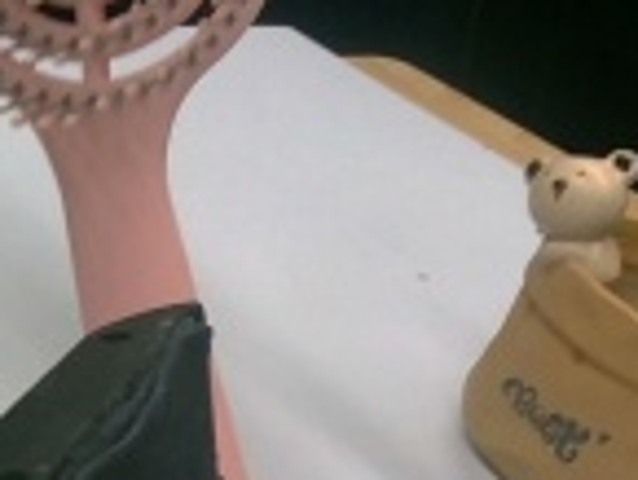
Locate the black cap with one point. I can't tell, because I don't see any black cap.
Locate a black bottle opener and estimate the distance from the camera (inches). I can't spot any black bottle opener.
Which object, the surface at [499, 451] or the brush at [99, 103], has more distance to the camera? the surface at [499, 451]
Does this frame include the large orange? no
